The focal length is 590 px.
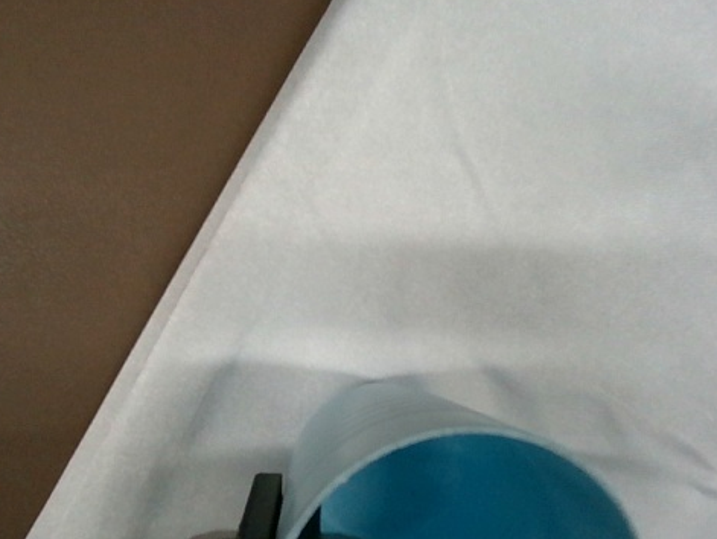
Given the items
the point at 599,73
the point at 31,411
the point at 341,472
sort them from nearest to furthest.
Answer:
the point at 341,472
the point at 31,411
the point at 599,73

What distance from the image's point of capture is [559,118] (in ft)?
0.692

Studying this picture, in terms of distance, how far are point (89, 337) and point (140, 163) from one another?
5.8 cm

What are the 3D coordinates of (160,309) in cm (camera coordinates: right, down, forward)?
(-6.4, 1.3, 18.7)

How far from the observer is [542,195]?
210mm

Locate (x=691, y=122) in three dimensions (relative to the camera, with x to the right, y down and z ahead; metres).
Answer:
(0.119, -0.052, 0.221)

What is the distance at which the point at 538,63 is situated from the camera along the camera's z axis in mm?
209

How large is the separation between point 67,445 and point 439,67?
17.5cm

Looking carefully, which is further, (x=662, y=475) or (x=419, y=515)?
(x=662, y=475)

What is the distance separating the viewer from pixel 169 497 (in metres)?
0.186

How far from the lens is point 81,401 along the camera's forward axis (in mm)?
184

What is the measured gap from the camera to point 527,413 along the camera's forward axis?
0.211 meters

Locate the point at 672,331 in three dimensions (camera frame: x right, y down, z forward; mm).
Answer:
(115, 23, 222)

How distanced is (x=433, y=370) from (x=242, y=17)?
0.133m

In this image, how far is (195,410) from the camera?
0.188m

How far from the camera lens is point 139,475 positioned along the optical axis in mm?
184

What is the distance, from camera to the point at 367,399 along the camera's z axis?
17.7 cm

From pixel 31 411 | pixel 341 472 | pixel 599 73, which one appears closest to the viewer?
pixel 341 472

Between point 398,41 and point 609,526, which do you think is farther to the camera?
point 398,41

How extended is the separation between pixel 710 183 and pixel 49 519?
0.258m

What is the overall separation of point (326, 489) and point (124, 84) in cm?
14.0

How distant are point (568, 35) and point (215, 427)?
179 mm

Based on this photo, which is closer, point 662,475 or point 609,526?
point 609,526
